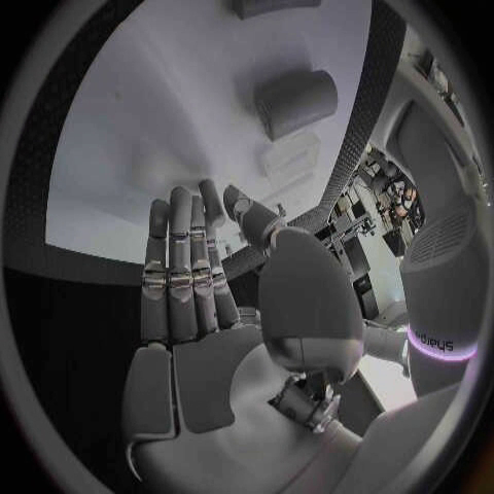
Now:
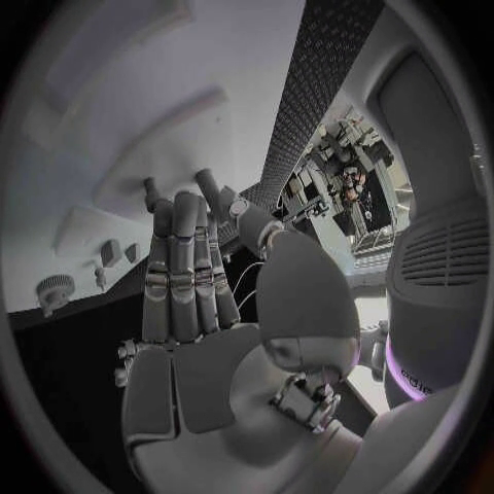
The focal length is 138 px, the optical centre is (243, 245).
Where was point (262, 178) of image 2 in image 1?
[320, 201]
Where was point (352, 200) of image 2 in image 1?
[402, 217]
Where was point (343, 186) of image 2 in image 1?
[391, 203]
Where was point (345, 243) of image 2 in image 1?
[395, 264]
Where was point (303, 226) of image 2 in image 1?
[350, 245]
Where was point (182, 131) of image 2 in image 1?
[297, 186]
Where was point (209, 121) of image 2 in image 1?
[305, 182]
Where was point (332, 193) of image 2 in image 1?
[381, 211]
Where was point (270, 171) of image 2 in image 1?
[324, 198]
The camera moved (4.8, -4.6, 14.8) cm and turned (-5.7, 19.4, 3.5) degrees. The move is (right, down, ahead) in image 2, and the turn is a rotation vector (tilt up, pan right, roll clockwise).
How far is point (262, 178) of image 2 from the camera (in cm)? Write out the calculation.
Match in image 1: (320, 201)
Lens distortion: too large to triangulate
Estimated depth ≈ 23.7 cm
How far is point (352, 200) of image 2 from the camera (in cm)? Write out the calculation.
Match in image 1: (402, 217)
Lens distortion: too large to triangulate
Estimated depth ≈ 211.3 cm
